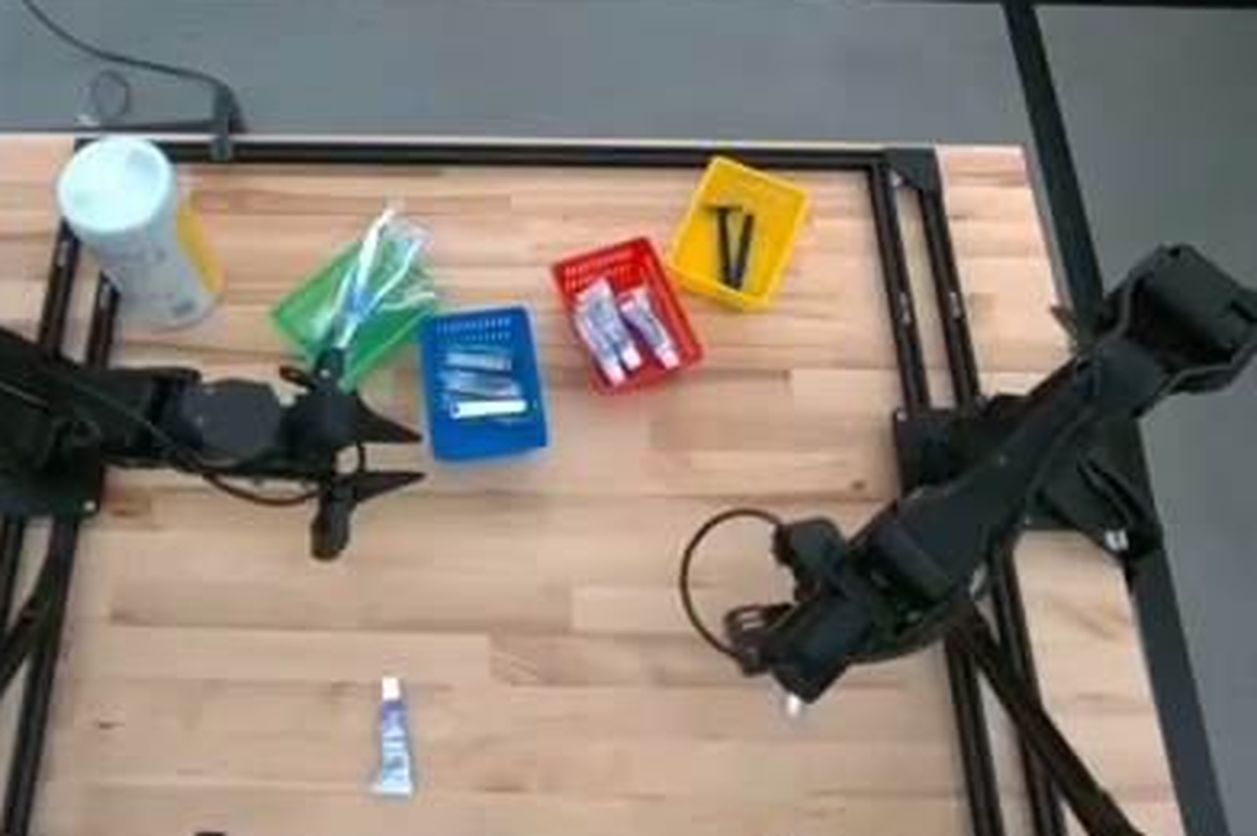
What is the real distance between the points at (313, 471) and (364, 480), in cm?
4.4
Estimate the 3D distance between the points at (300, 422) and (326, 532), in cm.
9.1
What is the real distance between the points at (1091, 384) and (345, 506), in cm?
54.9
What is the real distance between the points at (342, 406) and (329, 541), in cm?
10.9
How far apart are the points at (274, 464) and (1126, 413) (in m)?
0.62
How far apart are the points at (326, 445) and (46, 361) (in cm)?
22.0
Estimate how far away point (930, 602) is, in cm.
70.9
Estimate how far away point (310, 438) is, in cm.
82.2
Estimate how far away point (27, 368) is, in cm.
75.4
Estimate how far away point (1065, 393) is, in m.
0.67
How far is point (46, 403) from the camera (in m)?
0.77
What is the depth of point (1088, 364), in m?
0.66
